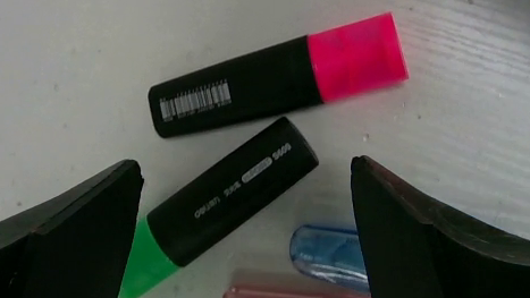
Prompt: In a 1x2 grid whose cells are indexed by decreasing x, which cell contains the pink-capped highlighter seen at [355, 58], column 1 or column 0?
Response: Column 0.

Prompt: If you spun the picture half a turn, which of the blue-capped highlighter seen at [325, 254] or the pink-capped highlighter seen at [355, 58] would sit higher in the frame?
Response: The blue-capped highlighter.

